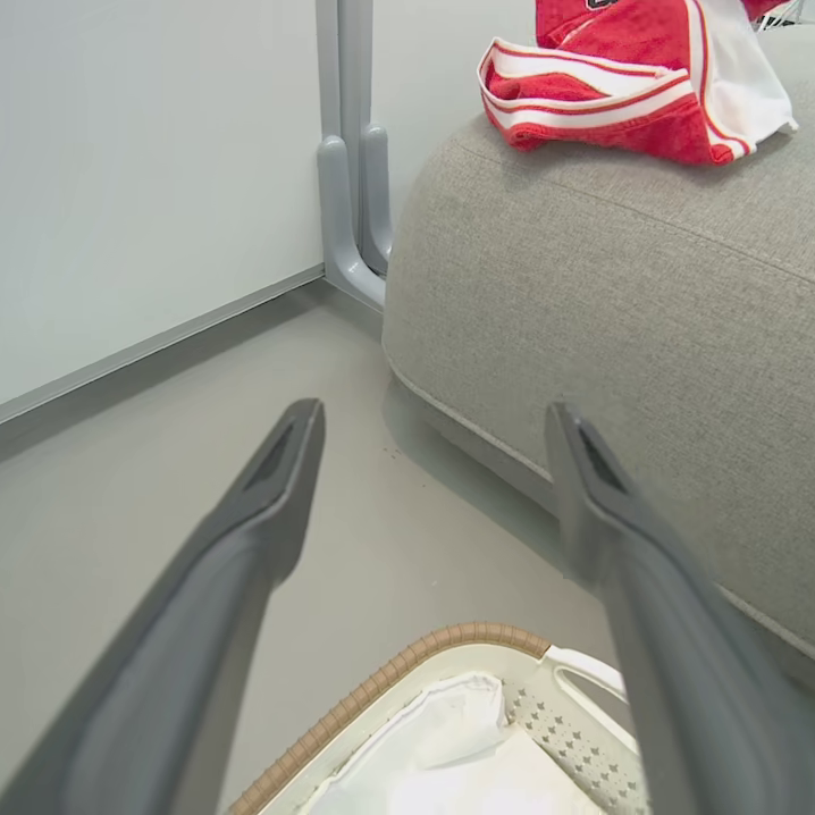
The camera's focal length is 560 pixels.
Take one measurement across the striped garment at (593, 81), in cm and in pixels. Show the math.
Actual size ≈ 19.9 cm
Endpoints: (480, 81), (779, 81)
Size in pixels = 779 - 480 = 299 px
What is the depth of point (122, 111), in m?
0.48
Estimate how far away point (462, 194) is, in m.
0.41
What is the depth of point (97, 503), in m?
0.55
